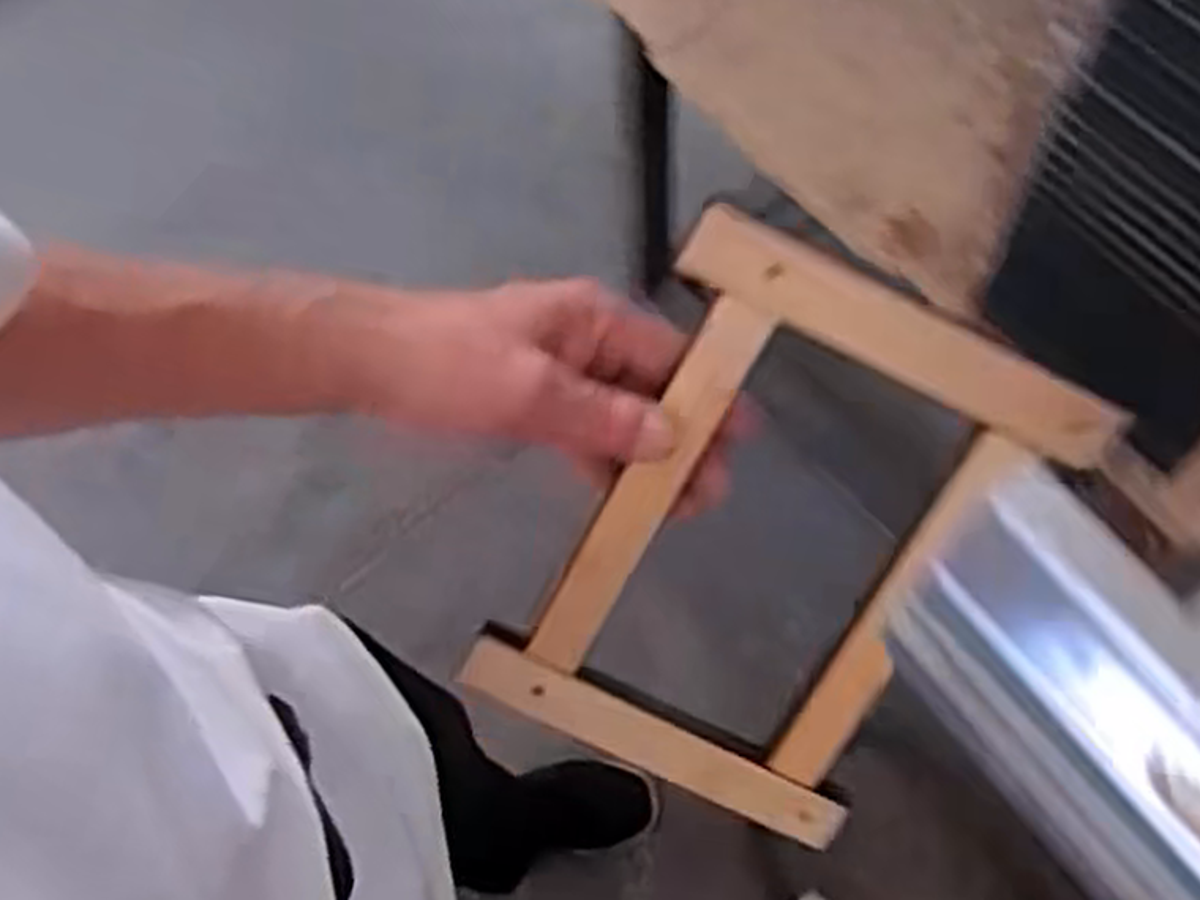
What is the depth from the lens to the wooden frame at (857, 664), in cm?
51.8
